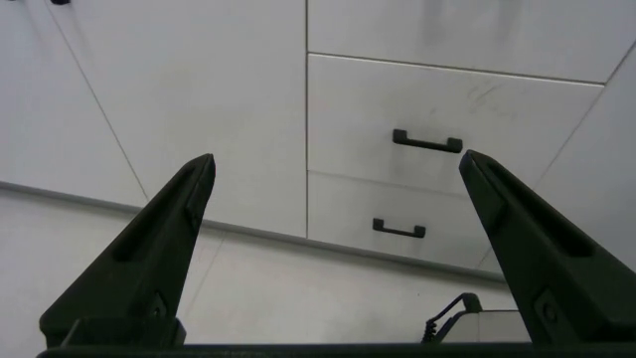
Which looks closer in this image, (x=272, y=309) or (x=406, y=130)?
(x=406, y=130)

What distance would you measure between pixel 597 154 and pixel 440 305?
1.447 ft

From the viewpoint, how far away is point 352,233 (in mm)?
689

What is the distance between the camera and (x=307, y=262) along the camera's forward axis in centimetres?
80.7

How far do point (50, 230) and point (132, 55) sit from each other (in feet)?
2.016

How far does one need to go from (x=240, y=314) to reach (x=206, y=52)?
53.1 centimetres

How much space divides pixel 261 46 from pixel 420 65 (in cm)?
21.6

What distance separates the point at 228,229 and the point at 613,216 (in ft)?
2.582

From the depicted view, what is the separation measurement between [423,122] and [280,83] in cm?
21.8

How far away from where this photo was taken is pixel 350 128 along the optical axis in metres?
0.512

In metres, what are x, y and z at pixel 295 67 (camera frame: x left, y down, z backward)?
(0.035, -0.169, -0.463)

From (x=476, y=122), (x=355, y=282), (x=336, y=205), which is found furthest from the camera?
(x=355, y=282)

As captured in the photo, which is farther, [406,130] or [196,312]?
[196,312]

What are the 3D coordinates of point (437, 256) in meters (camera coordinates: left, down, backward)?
(-0.246, 0.144, -0.693)

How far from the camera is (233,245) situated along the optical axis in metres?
0.830

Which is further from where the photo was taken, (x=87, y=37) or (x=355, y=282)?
(x=355, y=282)

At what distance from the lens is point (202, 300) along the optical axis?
73.1 cm

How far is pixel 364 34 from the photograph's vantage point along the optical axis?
1.363 feet

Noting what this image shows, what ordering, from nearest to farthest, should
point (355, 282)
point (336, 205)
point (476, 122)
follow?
point (476, 122), point (336, 205), point (355, 282)

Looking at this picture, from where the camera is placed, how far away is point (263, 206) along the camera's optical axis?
0.681m

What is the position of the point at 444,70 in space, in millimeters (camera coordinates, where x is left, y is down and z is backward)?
(-161, -152, -426)

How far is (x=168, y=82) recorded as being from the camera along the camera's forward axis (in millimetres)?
520

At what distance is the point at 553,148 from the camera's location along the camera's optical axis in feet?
1.558
